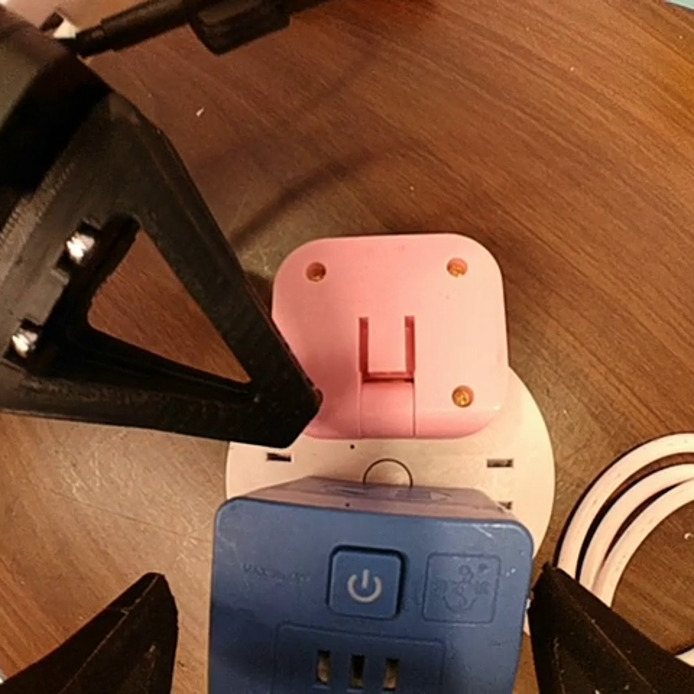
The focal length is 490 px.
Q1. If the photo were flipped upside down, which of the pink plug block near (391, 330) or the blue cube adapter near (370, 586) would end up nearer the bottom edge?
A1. the pink plug block

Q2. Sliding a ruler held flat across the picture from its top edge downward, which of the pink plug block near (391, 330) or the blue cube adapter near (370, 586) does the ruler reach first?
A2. the pink plug block

